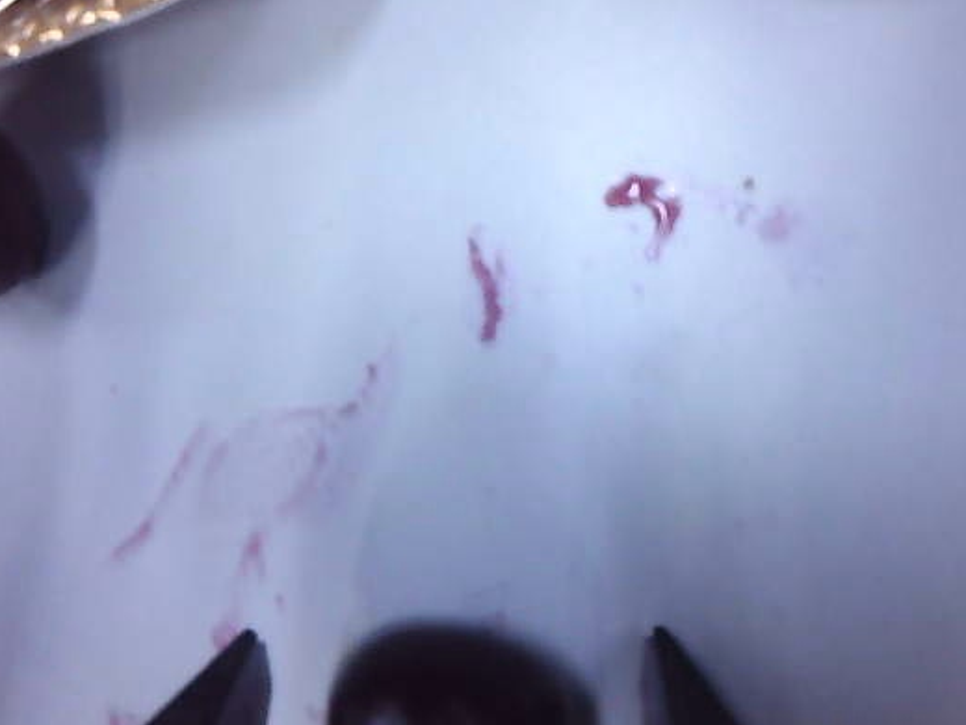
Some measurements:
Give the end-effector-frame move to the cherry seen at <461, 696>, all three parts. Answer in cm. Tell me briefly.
Move 0.1 cm right, 0.4 cm down and 0.5 cm back.
